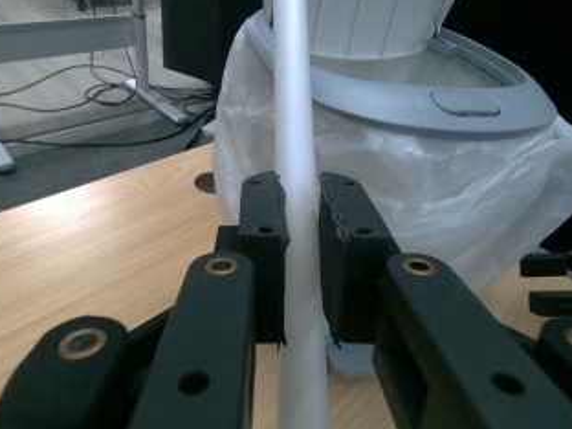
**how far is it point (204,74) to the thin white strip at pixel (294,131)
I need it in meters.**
about 1.905m

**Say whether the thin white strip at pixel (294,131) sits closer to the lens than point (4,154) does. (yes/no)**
yes

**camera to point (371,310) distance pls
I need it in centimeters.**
about 8.6cm

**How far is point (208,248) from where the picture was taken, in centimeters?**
about 44.6cm

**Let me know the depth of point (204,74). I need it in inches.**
about 73.7in

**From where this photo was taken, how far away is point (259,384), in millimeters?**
about 336mm

